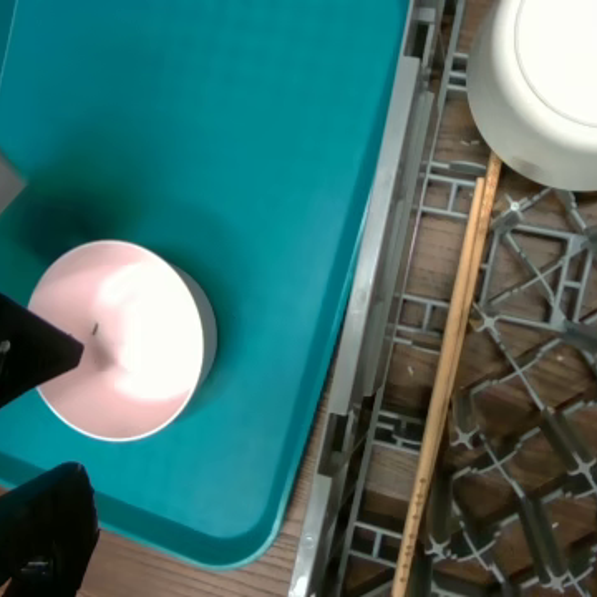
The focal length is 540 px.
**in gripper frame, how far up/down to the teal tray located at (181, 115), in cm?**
It's 3.3 cm up in the gripper's frame.

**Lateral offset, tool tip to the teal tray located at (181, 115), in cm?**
Approximately 11.3 cm to the left.

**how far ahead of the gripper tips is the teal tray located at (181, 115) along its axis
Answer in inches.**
I'd say 11.9 in.

